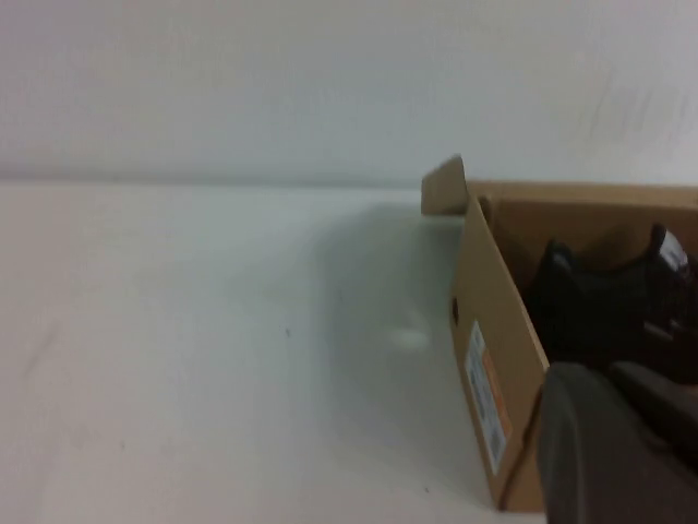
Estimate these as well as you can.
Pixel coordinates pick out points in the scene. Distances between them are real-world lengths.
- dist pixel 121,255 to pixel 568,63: 495 mm.
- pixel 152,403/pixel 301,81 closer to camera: Pixel 152,403.
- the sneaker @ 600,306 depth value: 498 mm.
